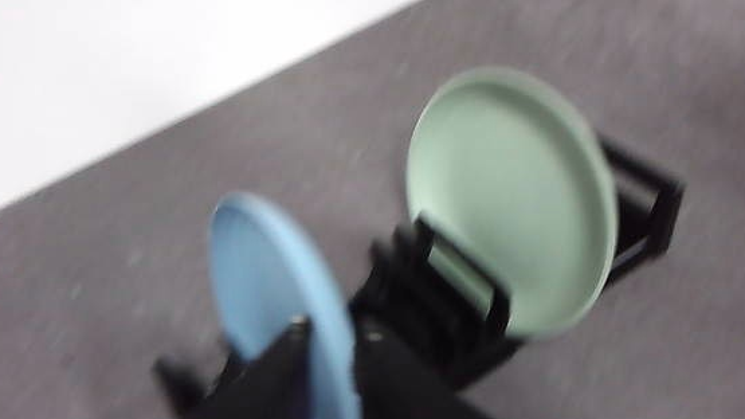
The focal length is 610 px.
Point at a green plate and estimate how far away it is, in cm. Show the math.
Position in the image: (508, 172)
Edges: (436, 93), (598, 291)
Span in the image = √((598 - 436)² + (291 - 93)²) = 256 px
Real span ≈ 19.3 cm
Distance = focal length × real span / span in the image = 610 × 19.3 / 256 = 46.0 cm
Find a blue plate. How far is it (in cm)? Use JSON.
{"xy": [273, 277], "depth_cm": 44.1}
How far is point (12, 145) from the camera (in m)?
0.718
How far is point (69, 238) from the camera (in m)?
0.684
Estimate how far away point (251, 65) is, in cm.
82.1
